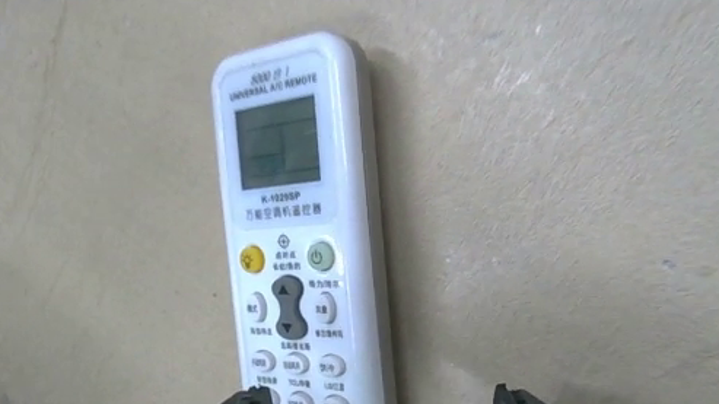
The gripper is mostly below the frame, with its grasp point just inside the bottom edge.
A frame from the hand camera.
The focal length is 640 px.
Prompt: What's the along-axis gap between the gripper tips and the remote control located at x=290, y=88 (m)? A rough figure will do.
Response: 0.07 m.

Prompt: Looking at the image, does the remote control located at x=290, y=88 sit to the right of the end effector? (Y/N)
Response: N.

